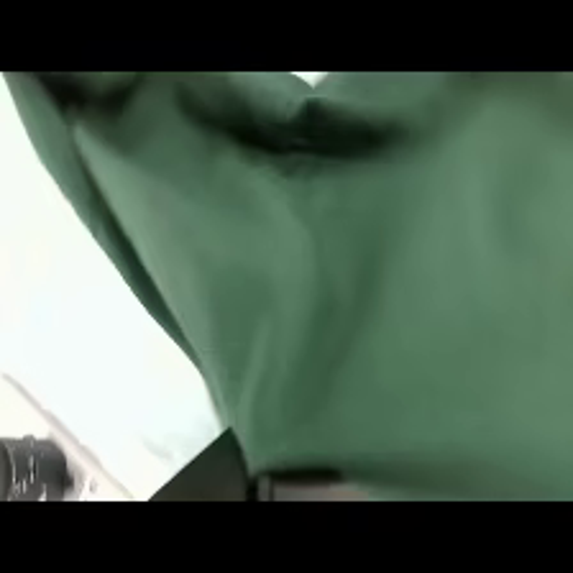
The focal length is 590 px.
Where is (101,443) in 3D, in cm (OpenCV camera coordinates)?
(-16.8, 14.2, 66.8)

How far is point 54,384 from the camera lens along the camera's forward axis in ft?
2.385

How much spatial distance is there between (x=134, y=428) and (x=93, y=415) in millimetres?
67

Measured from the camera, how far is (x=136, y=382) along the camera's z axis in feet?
2.126

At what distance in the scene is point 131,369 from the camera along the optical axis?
2.146 ft

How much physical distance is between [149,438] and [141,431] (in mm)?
14

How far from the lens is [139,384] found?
2.114 ft

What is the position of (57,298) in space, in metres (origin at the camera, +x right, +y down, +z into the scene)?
(-0.242, -0.027, 0.743)

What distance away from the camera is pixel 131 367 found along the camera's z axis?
0.654 metres

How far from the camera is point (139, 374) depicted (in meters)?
0.646

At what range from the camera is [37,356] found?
75.4 cm

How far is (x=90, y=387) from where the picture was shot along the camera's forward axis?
69.0 cm

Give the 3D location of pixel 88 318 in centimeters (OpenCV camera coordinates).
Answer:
(-19.2, -0.1, 70.5)

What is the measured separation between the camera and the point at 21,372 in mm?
768
